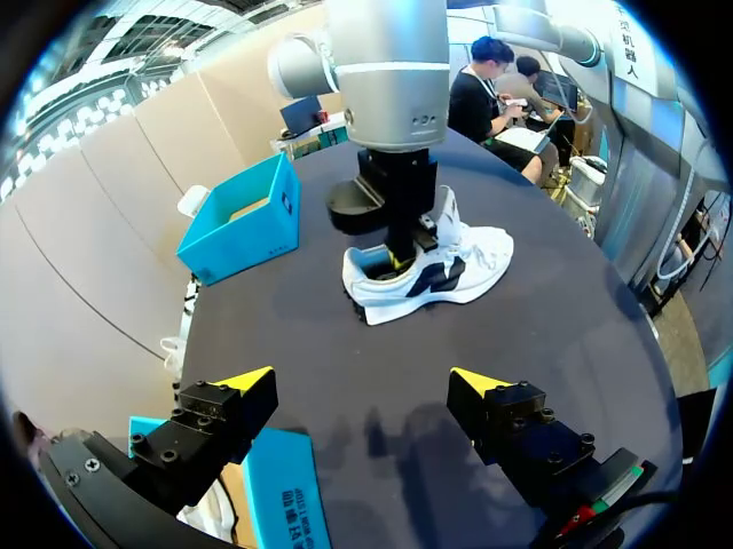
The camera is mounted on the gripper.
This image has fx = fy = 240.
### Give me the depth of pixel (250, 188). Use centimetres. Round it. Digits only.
76

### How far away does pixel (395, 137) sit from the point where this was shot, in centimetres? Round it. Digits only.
17

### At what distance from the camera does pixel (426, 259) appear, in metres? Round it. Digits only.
0.31

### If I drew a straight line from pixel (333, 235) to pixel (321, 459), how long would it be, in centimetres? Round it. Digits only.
46

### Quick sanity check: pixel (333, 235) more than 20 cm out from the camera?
Yep.

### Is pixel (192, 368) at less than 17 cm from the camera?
Nope.

